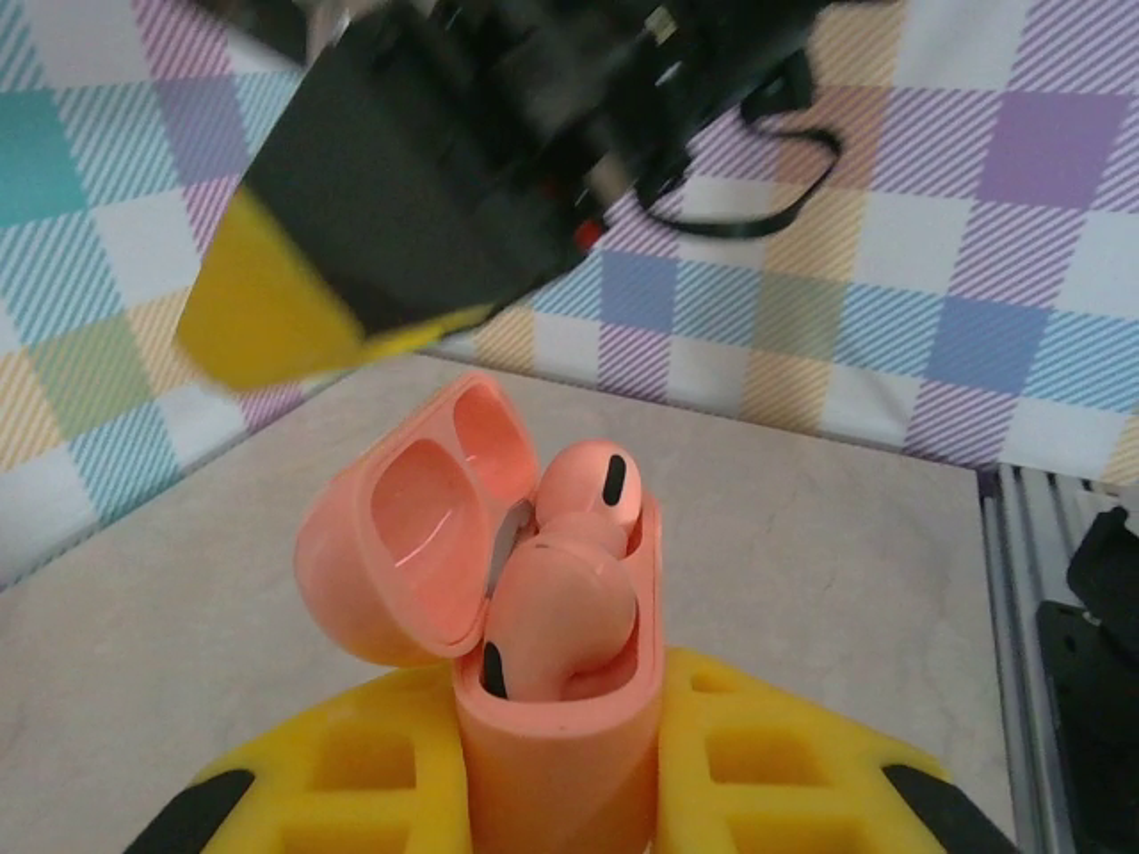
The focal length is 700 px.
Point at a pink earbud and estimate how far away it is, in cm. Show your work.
Pixel: (563, 605)
Opposite edges: (504, 569), (627, 574)
Size in pixels = sqrt((627 - 504)**2 + (574 - 569)**2) = 123 px
Actual size ~ 1.2 cm
Distance = focal length * actual size / size in pixels = 700 * 1.2 / 123 = 6.8 cm
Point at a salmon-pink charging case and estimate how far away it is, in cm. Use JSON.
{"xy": [401, 538], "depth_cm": 7.4}
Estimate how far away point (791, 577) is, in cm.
55.7
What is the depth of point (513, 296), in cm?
14.7
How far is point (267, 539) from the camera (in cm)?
59.6
